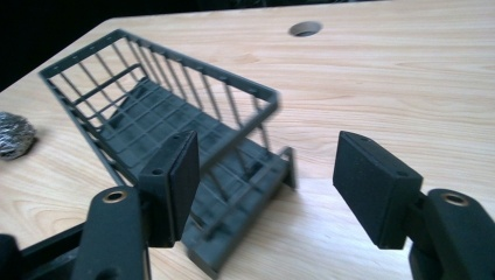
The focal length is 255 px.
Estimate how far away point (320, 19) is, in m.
0.40
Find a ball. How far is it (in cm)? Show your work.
Location: (15, 137)
Edge pixels: (18, 115), (18, 156)
Apparent span = 156 - 115 = 41 px
Actual span: about 5.3 cm
Distance from the camera = focal length * actual span / apparent span = 255 * 5.3 / 41 = 33.0 cm
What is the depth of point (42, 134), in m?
0.36
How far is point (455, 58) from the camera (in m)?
0.27
